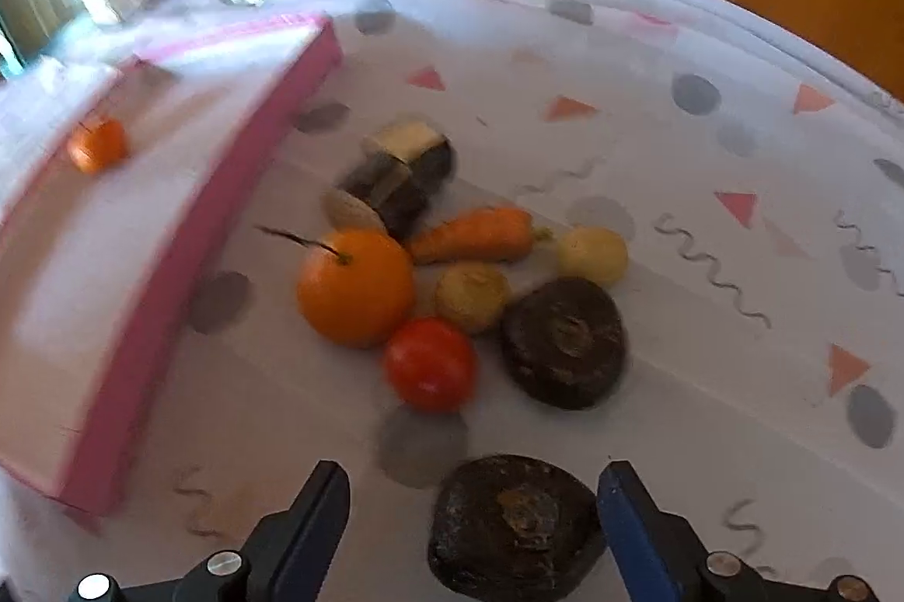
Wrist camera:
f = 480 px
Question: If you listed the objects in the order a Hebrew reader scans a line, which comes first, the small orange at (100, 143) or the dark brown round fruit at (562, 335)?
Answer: the dark brown round fruit

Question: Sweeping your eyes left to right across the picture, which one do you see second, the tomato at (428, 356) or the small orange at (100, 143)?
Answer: the tomato

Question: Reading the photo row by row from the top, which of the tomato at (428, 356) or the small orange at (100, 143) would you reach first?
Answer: the small orange

